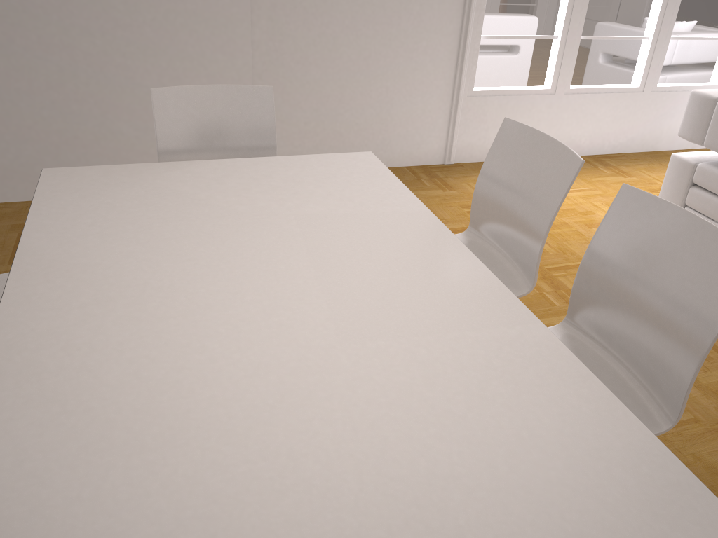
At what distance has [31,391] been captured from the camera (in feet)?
3.82

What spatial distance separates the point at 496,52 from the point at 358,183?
2619 millimetres

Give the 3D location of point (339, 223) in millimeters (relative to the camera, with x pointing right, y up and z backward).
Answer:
(-59, 98, -1887)

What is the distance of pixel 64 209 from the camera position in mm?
1862

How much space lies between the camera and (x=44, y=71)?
10.9 feet

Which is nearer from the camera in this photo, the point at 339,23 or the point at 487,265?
the point at 487,265

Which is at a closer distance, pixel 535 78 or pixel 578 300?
pixel 578 300

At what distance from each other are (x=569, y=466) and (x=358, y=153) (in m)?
1.64

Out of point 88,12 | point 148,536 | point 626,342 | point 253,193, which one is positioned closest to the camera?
point 148,536

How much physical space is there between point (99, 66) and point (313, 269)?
2419 mm

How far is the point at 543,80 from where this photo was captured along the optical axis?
4.55m

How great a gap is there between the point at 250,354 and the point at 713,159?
122 inches

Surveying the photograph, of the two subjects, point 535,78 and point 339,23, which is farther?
point 535,78

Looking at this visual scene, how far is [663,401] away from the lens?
1.60 m

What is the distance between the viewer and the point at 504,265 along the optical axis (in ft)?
7.42

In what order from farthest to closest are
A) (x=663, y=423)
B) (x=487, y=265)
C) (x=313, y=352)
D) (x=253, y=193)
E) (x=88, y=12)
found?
(x=88, y=12), (x=487, y=265), (x=253, y=193), (x=663, y=423), (x=313, y=352)

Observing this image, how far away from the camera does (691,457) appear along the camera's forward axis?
2105mm

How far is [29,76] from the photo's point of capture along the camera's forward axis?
130 inches

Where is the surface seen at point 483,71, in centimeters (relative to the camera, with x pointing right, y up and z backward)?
(87, 130, -437)

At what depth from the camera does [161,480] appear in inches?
39.4

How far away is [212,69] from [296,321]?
101 inches

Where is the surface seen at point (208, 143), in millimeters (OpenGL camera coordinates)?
(-604, 453, -2495)

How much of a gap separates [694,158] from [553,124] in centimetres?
144
